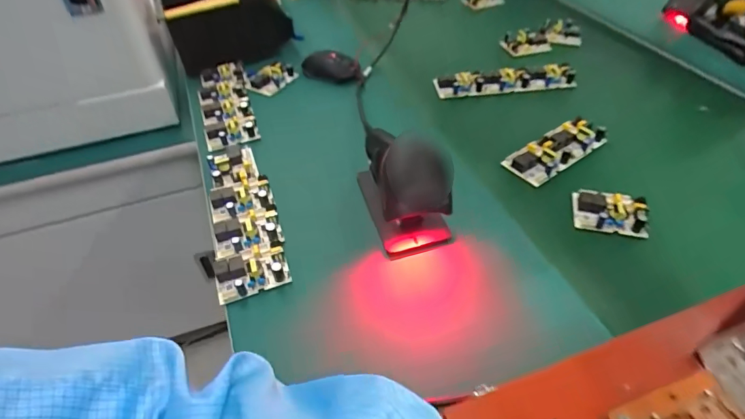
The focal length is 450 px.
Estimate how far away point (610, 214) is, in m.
0.537
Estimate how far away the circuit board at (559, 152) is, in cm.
63.7
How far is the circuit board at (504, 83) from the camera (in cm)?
78.0
